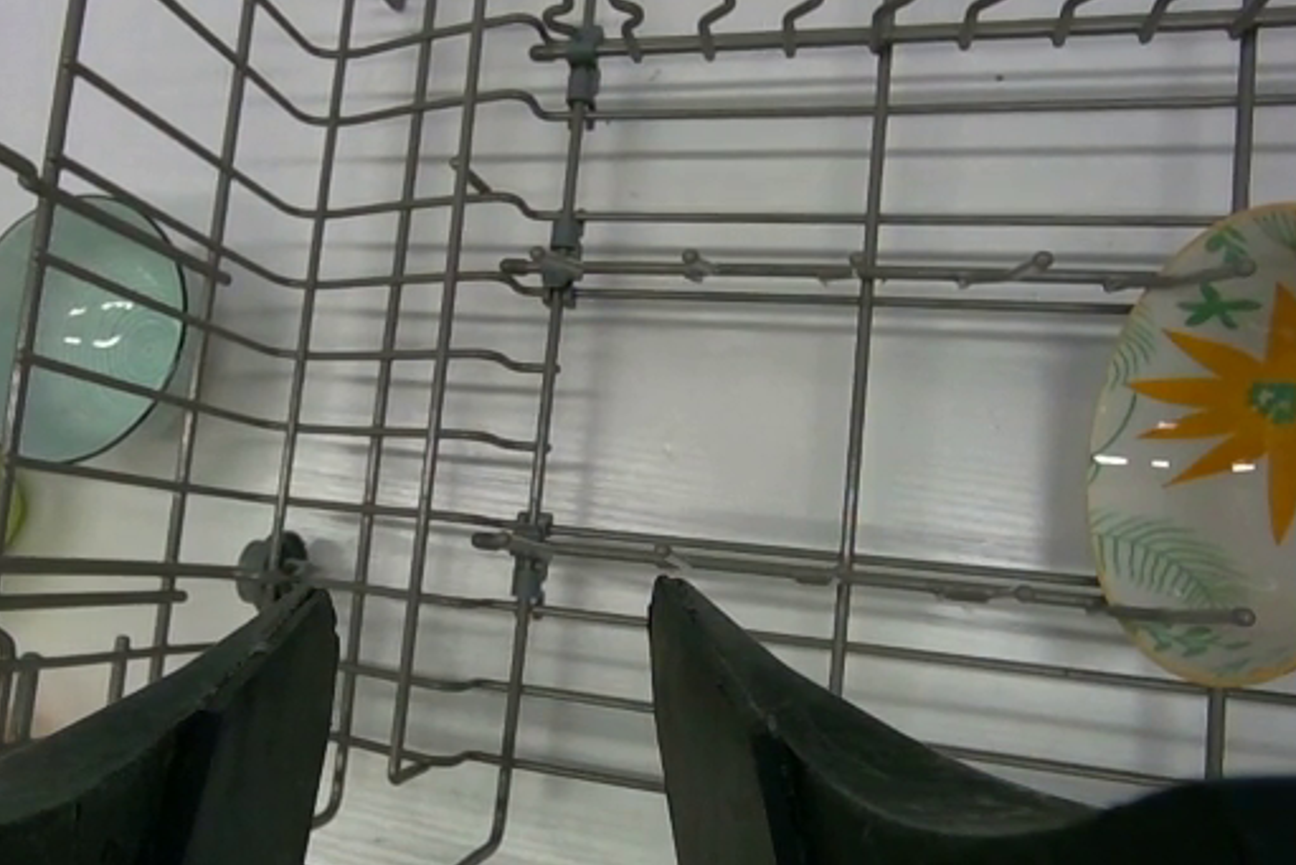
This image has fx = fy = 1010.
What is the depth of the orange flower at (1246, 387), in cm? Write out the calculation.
Physical size: about 5.7 cm
Opposite edges: (1200, 477), (1294, 297)
Size in the image = sqrt((1294 - 1200)^2 + (477 - 297)^2) = 203 px
Depth = focal length * physical size / size in the image = 1010 * 5.7 / 203 = 28.4 cm
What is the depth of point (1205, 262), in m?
0.275
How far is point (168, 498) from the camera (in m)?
0.442
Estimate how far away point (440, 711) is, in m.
0.388
